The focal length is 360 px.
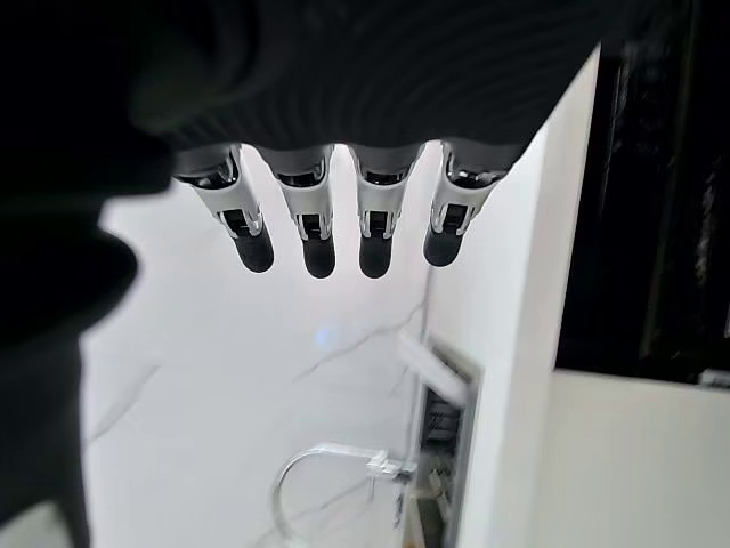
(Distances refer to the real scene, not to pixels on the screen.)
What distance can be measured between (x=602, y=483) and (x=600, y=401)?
0.107 meters

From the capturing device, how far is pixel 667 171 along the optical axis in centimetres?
39.3

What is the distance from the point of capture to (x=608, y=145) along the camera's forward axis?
39.1 cm

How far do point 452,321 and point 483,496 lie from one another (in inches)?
10.68

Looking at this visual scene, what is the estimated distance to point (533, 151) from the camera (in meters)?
0.370

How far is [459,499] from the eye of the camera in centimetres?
46.6

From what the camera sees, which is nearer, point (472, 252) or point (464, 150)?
point (464, 150)

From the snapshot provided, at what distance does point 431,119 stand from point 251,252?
114 millimetres

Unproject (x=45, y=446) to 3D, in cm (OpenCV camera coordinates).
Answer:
(-5.8, 3.0, 6.9)

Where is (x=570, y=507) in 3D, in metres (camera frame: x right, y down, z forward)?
(0.278, 0.270, 0.451)

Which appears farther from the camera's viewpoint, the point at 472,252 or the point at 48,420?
the point at 472,252

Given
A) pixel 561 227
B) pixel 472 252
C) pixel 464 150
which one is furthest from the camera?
pixel 472 252

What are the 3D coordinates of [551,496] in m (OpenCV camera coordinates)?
(0.253, 0.255, 0.451)

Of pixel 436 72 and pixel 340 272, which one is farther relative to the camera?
pixel 340 272

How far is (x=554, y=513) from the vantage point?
454 millimetres

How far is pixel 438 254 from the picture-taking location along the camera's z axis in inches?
6.28

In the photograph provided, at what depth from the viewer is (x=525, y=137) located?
0.068m

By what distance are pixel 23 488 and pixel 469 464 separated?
0.443 m

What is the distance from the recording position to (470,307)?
0.529m

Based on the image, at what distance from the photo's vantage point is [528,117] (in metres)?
0.062

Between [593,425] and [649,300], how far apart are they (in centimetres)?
16.0

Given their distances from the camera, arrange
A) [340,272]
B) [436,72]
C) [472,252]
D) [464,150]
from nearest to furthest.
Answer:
[436,72]
[464,150]
[472,252]
[340,272]

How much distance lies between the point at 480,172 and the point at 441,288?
63.2 cm
